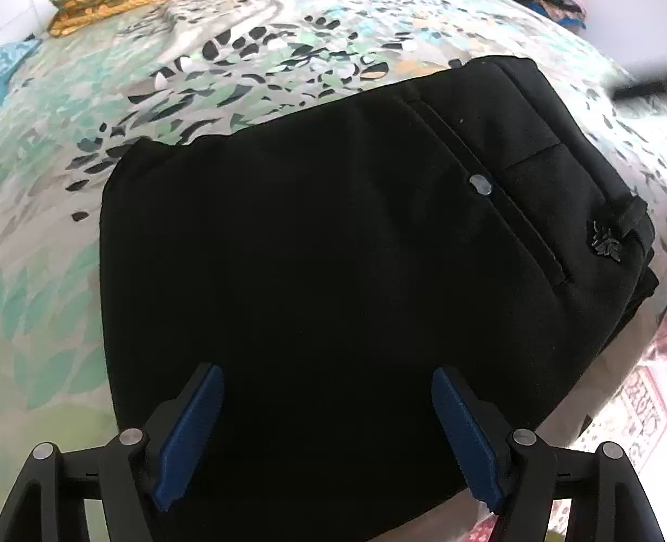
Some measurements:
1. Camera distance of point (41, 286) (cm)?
Around 18.2 centimeters.
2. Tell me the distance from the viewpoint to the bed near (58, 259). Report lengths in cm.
That's 19.5 centimeters.
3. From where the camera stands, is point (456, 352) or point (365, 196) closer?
I'd say point (456, 352).
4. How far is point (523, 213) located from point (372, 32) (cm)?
roughly 39.2 centimeters
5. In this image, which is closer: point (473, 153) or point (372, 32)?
That's point (473, 153).
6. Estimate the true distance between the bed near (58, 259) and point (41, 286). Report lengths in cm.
approx 2.6 centimeters
